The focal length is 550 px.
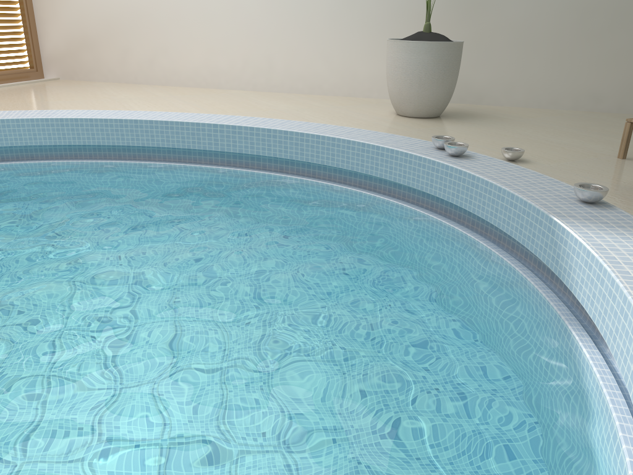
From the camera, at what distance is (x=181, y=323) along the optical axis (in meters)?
2.04

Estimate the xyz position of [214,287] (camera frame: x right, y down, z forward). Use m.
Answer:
(-0.43, 0.21, 2.32)

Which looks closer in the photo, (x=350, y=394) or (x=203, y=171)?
(x=350, y=394)

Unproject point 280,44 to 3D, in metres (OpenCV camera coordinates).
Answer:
(-0.39, -2.13, 6.04)

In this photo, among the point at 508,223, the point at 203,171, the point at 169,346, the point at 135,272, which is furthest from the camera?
the point at 203,171

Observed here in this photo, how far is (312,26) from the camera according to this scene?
19.3ft

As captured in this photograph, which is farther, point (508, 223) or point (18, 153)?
point (18, 153)

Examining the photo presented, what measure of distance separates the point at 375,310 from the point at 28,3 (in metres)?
6.58

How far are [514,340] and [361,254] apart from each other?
2.94 ft

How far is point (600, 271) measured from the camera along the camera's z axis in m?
1.83

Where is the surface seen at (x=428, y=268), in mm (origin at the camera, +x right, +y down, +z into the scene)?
(521, 142, 2543)

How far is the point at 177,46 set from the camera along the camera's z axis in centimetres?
637

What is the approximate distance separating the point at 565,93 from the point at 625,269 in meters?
4.25

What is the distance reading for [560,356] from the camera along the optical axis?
6.21 ft

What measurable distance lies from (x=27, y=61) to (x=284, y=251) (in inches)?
238

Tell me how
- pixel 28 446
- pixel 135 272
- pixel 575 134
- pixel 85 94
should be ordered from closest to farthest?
pixel 28 446
pixel 135 272
pixel 575 134
pixel 85 94

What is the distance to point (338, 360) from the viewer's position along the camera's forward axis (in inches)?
72.5

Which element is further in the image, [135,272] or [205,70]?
[205,70]

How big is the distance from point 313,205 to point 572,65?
3.53 m

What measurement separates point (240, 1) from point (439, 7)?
2143 millimetres

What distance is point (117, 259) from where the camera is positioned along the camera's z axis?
2553 millimetres

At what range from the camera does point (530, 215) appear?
2.41m

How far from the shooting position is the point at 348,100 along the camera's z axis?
5785mm
